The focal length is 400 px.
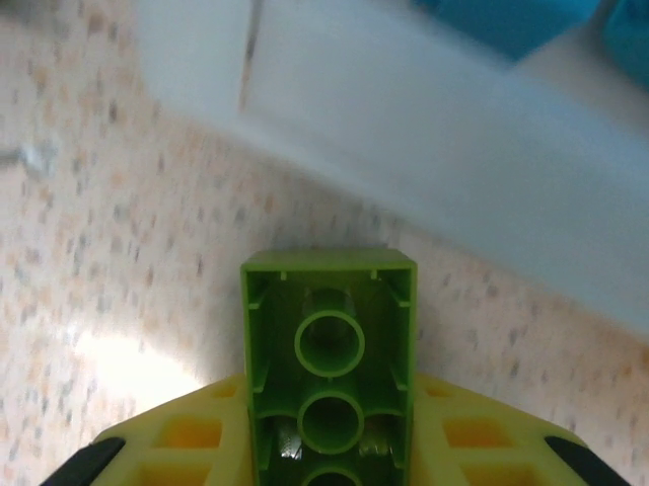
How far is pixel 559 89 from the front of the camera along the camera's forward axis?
3.47 inches

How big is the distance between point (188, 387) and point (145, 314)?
0.02 metres

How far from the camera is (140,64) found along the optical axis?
0.285 ft

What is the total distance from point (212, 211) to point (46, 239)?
4.0 centimetres

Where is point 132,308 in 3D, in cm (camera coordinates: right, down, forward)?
(-4.6, 1.5, 9.4)

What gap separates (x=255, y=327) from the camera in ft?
0.24

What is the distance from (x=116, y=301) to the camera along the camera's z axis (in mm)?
94

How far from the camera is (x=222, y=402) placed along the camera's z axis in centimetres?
7.4

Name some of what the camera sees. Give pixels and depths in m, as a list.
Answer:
- white bin (406, 131): 0.052 m

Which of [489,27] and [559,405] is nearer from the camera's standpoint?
[489,27]

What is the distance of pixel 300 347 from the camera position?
7.3cm

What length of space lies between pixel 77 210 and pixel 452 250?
0.09 meters

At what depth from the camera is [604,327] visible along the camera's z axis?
0.10 metres

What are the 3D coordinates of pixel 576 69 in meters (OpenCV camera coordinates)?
(0.056, -0.040, 0.088)

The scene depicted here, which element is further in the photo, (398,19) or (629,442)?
(629,442)

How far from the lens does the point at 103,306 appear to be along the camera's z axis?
94mm

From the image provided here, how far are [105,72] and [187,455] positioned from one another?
80 millimetres
